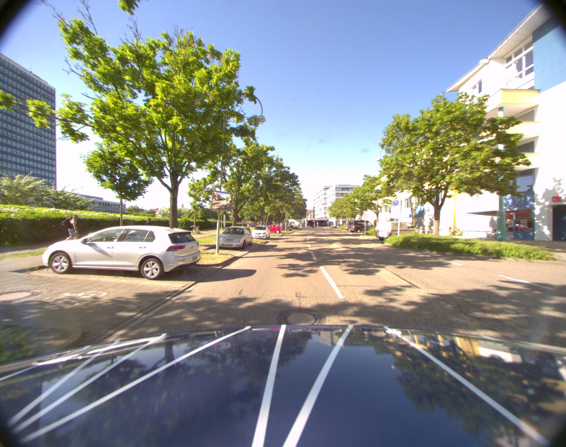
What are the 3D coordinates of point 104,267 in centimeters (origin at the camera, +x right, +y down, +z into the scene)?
(-495, 115, 548)

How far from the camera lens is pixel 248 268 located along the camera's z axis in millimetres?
8096

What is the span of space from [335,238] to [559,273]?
672 inches

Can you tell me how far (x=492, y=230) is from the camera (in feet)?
63.4

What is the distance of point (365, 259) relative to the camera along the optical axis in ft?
32.4

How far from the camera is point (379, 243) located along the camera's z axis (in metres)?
18.3

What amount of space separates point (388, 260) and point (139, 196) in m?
14.6

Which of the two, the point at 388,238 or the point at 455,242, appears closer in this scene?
the point at 455,242

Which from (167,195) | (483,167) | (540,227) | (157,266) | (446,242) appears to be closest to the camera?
(157,266)

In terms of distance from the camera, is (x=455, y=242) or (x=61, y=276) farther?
(x=455, y=242)

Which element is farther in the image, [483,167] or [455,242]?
[455,242]

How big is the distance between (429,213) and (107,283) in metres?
34.3

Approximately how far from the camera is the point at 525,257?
9062mm

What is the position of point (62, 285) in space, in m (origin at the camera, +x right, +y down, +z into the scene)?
(-5.62, 1.52, 5.05)

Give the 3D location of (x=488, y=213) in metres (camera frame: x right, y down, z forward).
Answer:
(21.53, -1.33, 20.90)

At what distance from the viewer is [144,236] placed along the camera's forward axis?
5.61 meters

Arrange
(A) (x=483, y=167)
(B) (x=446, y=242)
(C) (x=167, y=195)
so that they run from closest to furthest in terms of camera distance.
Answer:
(C) (x=167, y=195), (A) (x=483, y=167), (B) (x=446, y=242)

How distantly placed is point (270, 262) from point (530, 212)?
2970cm

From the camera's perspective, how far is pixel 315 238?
23205 millimetres

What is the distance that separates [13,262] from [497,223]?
3023 cm

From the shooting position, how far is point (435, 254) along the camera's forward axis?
11568 millimetres

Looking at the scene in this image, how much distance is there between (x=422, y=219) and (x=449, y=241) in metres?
20.4

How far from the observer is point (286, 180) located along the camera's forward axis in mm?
17823
